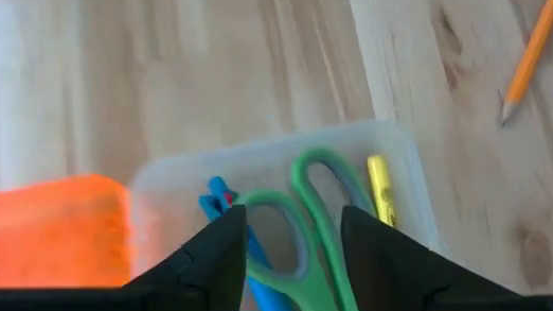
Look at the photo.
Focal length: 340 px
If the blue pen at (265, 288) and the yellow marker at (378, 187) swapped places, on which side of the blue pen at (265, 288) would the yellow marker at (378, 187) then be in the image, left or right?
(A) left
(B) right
A
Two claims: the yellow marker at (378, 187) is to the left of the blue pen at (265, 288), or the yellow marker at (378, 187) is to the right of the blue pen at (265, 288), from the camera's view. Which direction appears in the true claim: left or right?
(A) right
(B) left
A
